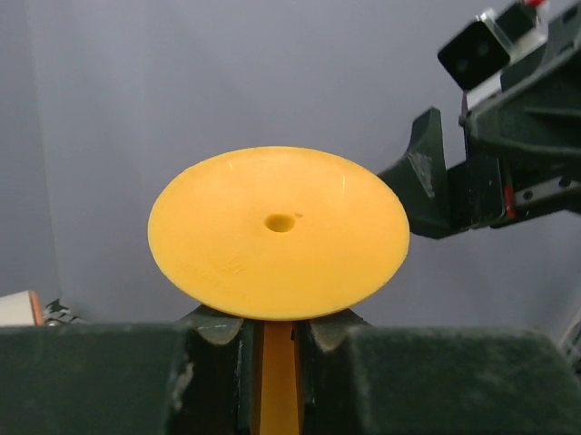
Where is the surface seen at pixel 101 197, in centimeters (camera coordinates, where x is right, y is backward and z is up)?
(-36.5, -70.7, 4.6)

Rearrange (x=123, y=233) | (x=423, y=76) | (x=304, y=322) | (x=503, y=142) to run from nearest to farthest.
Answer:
(x=304, y=322) → (x=503, y=142) → (x=423, y=76) → (x=123, y=233)

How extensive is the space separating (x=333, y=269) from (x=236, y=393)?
0.039 meters

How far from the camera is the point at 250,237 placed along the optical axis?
0.322 feet

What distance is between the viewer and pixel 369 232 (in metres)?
0.100

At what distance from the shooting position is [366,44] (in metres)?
0.482

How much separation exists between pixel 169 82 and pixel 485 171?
51.0 centimetres

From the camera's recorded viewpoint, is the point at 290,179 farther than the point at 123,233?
No

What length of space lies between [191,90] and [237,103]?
0.269ft

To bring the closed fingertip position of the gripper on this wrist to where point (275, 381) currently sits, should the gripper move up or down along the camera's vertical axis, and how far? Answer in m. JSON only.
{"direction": "down", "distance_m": 0.027}

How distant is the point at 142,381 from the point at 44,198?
2.845ft

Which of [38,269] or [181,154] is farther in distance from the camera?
[38,269]

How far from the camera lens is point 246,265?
0.091 m

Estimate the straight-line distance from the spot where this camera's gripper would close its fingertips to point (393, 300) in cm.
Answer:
53.8

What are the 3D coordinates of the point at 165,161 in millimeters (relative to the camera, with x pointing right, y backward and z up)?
(-211, -634, 104)

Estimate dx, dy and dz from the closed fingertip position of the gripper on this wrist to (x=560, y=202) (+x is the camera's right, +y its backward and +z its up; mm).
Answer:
(155, -45, 29)

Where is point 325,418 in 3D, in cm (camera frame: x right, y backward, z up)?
(0.7, -5.6, -3.2)

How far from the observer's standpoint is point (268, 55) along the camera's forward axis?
519mm

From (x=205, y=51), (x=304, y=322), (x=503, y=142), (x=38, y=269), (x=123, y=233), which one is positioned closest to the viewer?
(x=304, y=322)

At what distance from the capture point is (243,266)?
3.58 inches

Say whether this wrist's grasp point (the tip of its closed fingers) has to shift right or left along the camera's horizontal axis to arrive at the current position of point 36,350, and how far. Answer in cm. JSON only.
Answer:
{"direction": "left", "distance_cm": 2.1}

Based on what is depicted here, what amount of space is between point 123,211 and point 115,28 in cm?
32.6

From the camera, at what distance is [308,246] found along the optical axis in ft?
0.316

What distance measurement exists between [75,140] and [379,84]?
0.564 m

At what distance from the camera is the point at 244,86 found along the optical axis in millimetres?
545

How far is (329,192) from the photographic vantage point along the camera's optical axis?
0.115m

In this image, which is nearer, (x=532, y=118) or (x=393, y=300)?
(x=532, y=118)
